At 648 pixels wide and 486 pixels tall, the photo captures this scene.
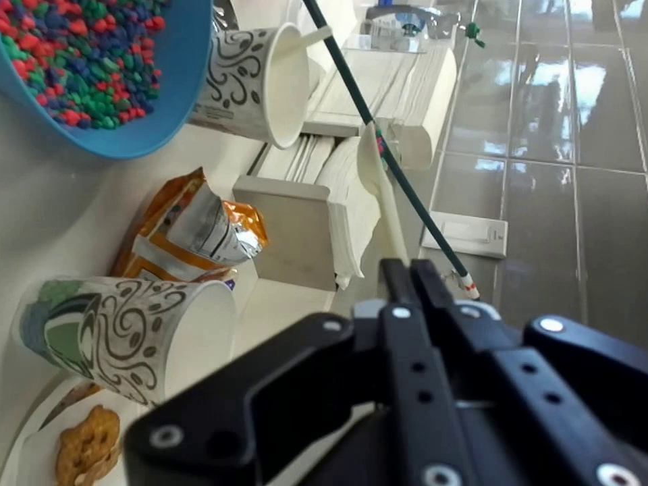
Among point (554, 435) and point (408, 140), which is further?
point (408, 140)

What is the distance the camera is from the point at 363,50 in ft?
2.90

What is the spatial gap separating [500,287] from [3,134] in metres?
0.57

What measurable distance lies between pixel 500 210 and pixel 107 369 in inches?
24.81

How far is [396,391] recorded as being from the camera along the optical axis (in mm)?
90

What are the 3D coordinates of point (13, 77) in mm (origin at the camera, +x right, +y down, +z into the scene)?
(-125, -66, 197)

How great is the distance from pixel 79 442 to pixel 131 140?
0.706 feet

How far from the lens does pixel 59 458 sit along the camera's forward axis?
330mm

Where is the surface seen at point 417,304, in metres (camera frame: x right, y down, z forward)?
(0.027, 0.018, 0.143)

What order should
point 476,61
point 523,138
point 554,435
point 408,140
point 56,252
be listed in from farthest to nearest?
point 476,61 → point 523,138 → point 408,140 → point 56,252 → point 554,435

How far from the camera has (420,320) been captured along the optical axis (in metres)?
0.12

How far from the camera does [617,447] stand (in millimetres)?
74

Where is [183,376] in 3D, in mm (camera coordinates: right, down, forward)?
(-84, 80, 294)

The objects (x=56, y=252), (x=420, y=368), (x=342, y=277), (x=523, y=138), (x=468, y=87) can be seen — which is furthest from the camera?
(x=468, y=87)

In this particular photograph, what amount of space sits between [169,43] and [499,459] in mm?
325

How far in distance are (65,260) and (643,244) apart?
715mm

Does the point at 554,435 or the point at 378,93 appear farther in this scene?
the point at 378,93

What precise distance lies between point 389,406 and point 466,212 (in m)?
0.70

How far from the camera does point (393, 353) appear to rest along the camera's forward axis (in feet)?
0.34

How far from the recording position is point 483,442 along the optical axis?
0.09 m

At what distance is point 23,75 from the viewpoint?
0.22 m

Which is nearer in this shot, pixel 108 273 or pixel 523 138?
pixel 108 273

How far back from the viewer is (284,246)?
1.974 ft
